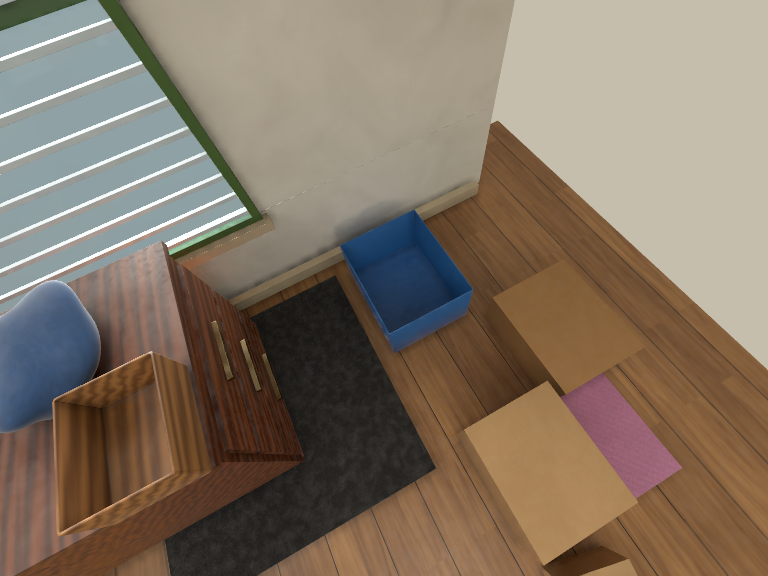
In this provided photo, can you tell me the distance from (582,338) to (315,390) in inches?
54.22

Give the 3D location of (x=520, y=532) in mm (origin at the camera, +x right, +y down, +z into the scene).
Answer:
(530, 949, 1330)

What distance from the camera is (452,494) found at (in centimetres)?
161.2

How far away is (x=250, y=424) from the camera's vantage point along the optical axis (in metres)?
1.29

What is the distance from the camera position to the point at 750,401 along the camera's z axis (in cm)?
165.3

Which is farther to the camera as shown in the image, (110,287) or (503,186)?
(503,186)

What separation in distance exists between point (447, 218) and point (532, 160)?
79.5 centimetres

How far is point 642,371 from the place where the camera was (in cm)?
176.3

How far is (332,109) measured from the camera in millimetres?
1470

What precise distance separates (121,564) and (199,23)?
7.552 feet

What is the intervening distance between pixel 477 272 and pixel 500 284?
0.15m

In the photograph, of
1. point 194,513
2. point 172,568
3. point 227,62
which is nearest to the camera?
point 227,62

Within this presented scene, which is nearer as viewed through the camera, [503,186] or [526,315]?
[526,315]

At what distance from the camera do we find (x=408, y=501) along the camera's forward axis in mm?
1618

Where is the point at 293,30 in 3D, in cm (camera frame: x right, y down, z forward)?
(-31.0, -88.2, 117.4)

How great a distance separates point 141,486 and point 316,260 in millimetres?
1447

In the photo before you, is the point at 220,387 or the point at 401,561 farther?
the point at 401,561

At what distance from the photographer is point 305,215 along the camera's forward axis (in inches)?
74.45

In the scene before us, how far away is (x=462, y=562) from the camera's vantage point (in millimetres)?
1496

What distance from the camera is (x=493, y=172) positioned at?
8.059 ft

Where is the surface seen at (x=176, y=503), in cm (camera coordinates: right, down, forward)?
(-70.7, 73.5, 116.8)

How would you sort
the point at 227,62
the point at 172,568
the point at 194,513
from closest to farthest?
the point at 227,62, the point at 194,513, the point at 172,568

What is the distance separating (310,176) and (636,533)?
7.152 ft
